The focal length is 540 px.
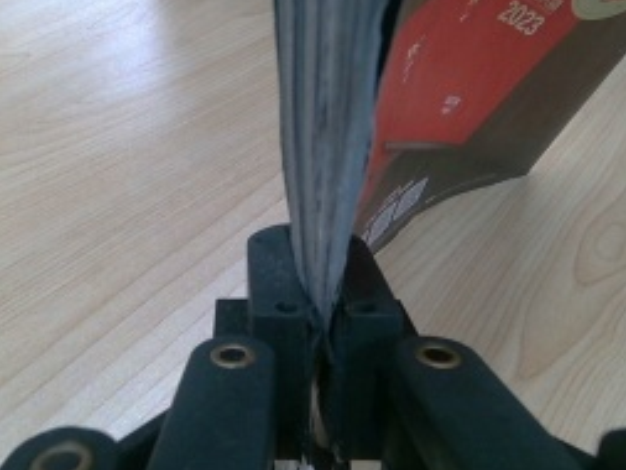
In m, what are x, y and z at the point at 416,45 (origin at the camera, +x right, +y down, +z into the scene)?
(0.024, -0.045, 0.133)

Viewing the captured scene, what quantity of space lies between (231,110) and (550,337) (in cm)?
18.0

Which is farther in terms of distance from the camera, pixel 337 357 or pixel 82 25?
pixel 82 25

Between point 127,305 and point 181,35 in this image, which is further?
point 181,35

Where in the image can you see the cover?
(463,65)

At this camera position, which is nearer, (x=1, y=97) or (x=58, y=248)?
(x=58, y=248)

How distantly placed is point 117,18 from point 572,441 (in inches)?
12.06

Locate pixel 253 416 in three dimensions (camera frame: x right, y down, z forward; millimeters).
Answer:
(-7, 21, 61)

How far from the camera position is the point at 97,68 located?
278 millimetres

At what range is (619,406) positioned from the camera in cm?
21.8

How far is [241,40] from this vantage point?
0.308 metres

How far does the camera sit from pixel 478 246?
0.821 ft

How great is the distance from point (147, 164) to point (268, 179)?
0.190ft

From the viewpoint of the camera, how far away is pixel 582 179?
284 millimetres

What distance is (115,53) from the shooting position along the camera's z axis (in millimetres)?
286

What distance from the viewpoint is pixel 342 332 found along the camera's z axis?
0.081 metres

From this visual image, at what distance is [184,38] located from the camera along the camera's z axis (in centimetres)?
30.2

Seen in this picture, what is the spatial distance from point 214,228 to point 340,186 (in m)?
0.166
